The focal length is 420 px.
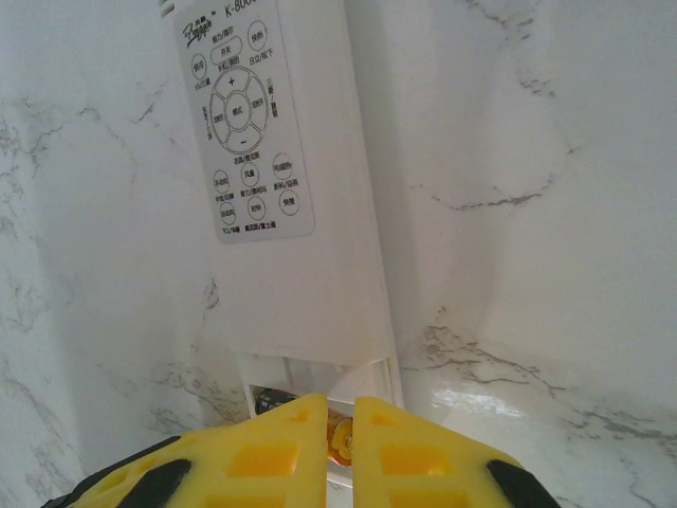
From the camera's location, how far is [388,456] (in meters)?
0.068

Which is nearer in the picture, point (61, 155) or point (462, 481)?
point (462, 481)

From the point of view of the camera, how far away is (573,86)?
3.04 inches

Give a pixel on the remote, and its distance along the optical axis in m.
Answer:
(318,287), 0.097 m

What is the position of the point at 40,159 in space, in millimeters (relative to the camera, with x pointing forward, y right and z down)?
(209, -151, -50)

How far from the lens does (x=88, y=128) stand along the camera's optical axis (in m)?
0.177

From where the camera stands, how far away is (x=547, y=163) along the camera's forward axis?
0.082 metres

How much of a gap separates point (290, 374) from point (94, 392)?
0.585 ft

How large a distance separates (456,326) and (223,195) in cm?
6.7

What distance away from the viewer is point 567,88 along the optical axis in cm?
7.8

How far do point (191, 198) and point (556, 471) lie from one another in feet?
0.442

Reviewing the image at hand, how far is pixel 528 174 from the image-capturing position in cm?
8.5

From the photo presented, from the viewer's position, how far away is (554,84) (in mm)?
79

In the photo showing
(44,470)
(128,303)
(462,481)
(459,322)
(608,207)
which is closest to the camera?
(462,481)

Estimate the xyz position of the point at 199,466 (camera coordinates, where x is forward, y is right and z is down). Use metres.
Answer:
(0.061, -0.021, 0.031)

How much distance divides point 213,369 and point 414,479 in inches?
4.76

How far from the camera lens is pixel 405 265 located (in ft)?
0.345

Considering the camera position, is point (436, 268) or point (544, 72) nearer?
point (544, 72)
